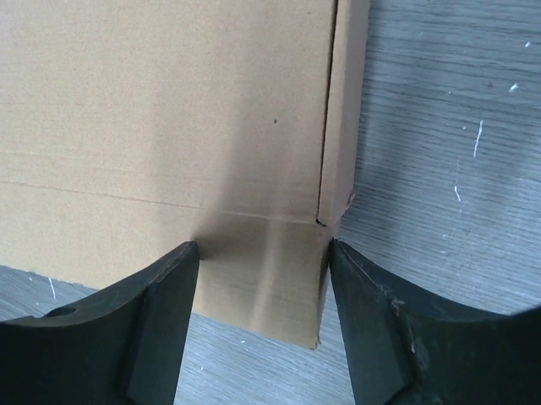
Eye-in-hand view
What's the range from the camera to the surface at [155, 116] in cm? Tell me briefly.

The surface at [155, 116] sits about 14.6 centimeters away.

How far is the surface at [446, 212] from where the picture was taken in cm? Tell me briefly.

Close to 16.4 centimeters.

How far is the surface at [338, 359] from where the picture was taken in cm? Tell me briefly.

Close to 19.9 centimeters.

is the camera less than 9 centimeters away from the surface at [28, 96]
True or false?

False

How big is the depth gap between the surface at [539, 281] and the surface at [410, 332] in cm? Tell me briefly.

8.8 centimeters.

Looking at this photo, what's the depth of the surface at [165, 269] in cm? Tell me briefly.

I'd estimate 10.9 centimeters.

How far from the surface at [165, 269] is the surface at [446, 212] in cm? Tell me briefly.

Around 13.6 centimeters.

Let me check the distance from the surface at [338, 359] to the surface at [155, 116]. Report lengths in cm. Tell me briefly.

17.0 centimeters

